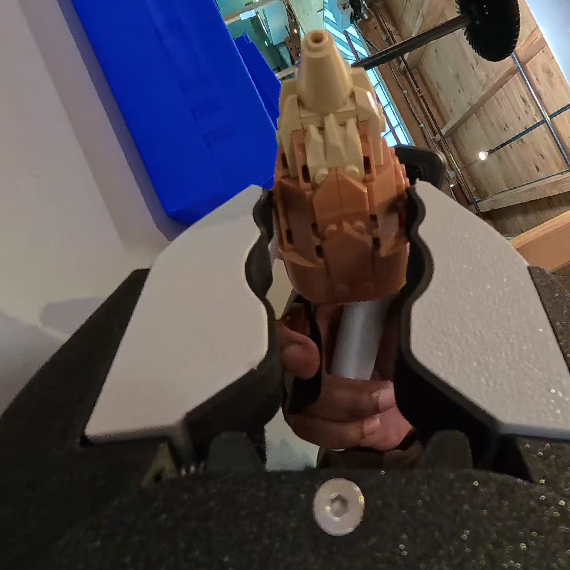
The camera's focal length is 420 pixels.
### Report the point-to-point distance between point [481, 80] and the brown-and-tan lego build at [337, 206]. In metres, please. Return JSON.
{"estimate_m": 5.251}

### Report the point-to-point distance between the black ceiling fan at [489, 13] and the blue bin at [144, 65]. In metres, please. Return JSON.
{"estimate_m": 1.638}

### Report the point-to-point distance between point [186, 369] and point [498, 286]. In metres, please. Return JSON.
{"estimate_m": 0.062}

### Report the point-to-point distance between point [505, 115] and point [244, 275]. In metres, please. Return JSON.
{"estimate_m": 5.211}

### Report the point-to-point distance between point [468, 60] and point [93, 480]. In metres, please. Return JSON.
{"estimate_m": 5.450}

